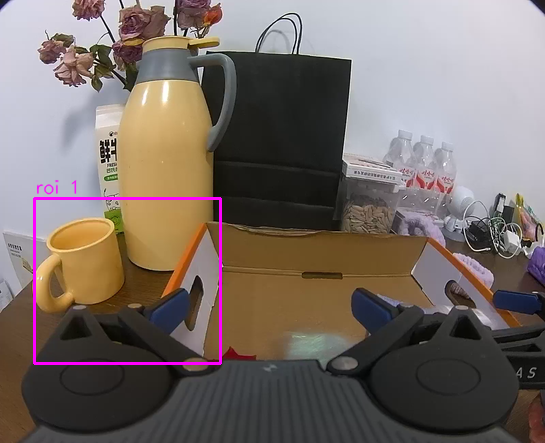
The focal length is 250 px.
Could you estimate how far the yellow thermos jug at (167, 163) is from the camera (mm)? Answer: Roughly 278 millimetres.
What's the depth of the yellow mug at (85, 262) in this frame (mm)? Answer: Its depth is about 223 millimetres.
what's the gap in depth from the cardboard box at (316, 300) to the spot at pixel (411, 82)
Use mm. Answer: The spot at pixel (411, 82) is 144 millimetres farther back.
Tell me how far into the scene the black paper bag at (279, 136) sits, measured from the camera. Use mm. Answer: I'd say 411 millimetres.
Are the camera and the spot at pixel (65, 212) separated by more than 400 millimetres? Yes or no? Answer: Yes
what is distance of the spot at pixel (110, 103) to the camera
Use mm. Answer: Around 471 millimetres.
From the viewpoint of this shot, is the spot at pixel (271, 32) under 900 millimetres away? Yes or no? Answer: Yes
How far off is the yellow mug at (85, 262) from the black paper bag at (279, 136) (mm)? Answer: Roughly 346 millimetres in a straight line.
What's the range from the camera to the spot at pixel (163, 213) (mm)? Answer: 298 millimetres or so.
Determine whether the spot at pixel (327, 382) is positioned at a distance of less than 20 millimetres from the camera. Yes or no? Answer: No
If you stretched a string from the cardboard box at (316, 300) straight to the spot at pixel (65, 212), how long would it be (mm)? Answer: About 745 millimetres, straight-line.
